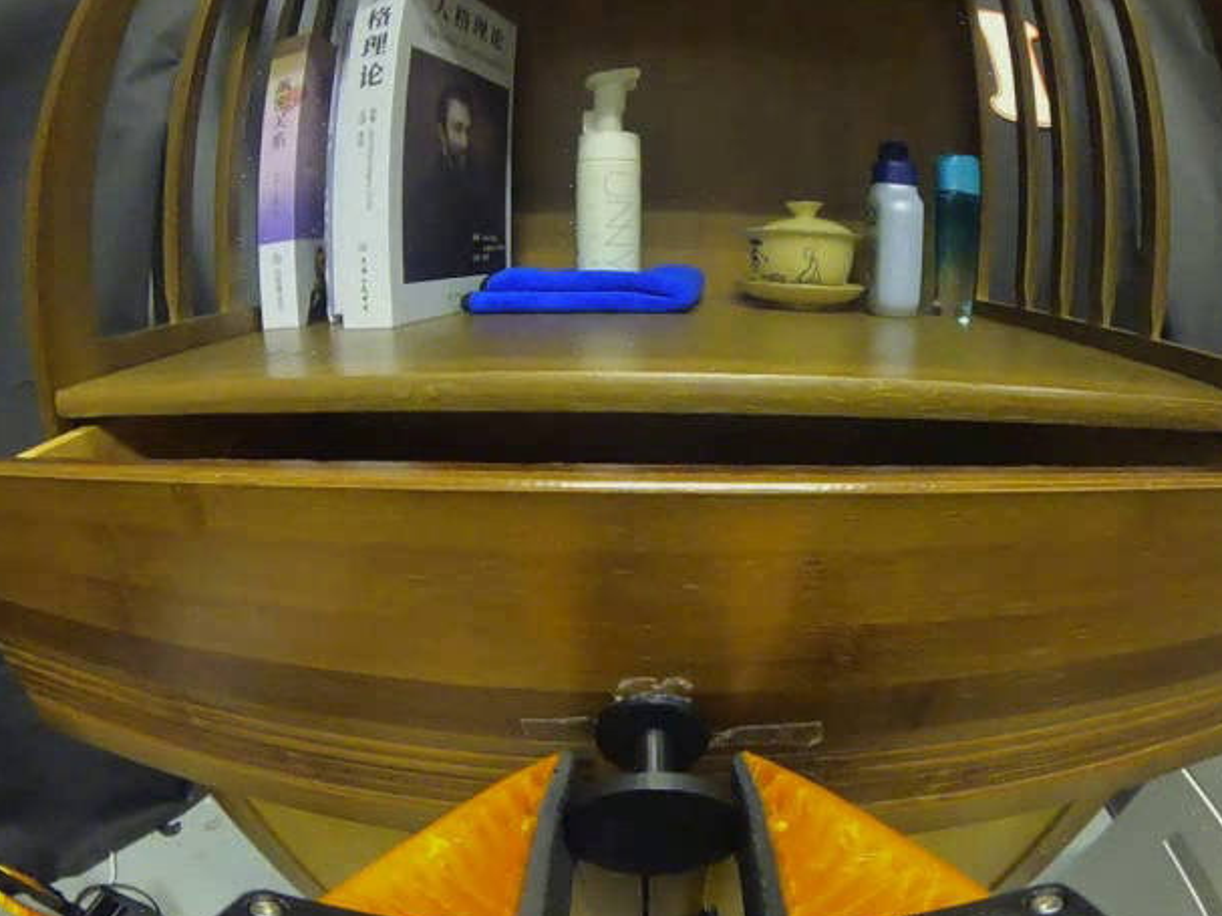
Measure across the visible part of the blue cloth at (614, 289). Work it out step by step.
Physical size: about 13.6 cm
Edges: (477, 291), (701, 288)
Size in pixels = sqrt((701 - 477)^2 + (291 - 288)^2) = 224 px
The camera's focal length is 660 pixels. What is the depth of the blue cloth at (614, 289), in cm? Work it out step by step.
Depth = focal length * physical size / size in pixels = 660 * 13.6 / 224 = 40.1 cm
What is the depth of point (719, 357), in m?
0.233
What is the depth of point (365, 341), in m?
0.287
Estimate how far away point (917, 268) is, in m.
0.387
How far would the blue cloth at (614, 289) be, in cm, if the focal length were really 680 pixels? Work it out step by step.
Depth = focal length * physical size / size in pixels = 680 * 13.6 / 224 = 41.3 cm
